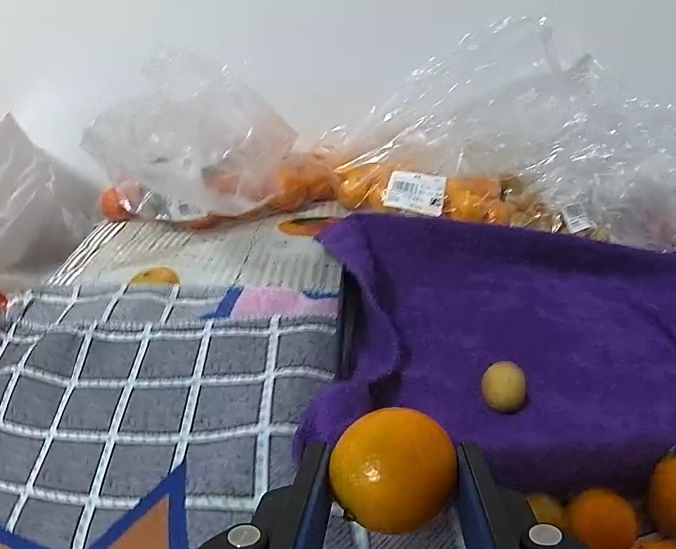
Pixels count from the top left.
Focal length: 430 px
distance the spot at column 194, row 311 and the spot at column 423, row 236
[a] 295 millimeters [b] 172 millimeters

b

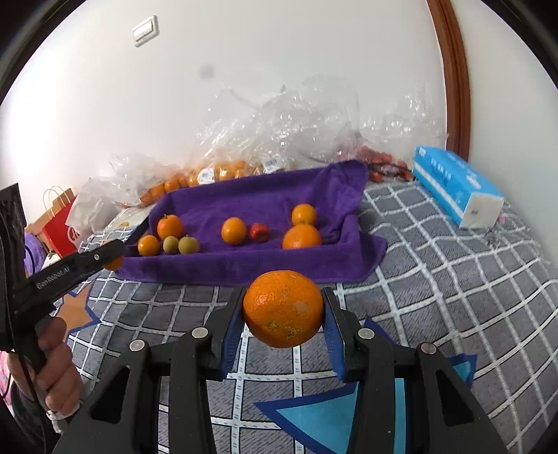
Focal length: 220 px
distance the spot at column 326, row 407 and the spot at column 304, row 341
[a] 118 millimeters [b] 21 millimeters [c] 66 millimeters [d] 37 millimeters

c

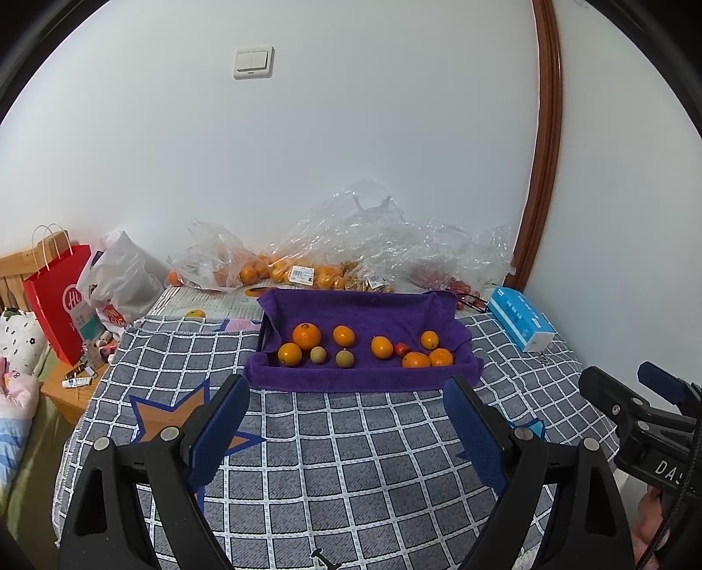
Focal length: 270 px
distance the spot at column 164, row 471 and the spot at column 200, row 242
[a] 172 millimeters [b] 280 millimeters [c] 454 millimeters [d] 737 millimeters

c

